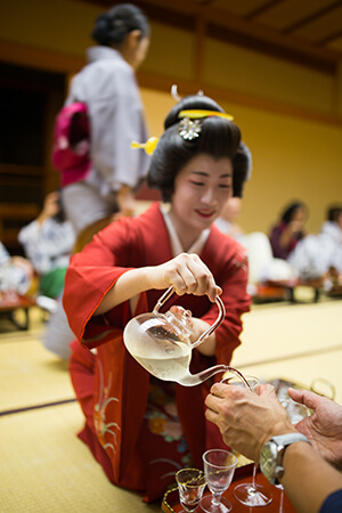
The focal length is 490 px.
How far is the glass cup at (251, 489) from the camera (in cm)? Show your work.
Opposite edges: (238, 377), (253, 507)
Physical size: about 33.1 cm
Size in the image = sqrt((253 - 238)^2 + (507 - 377)^2) = 131 px
Depth = focal length * physical size / size in the image = 490 * 33.1 / 131 = 123.8 cm
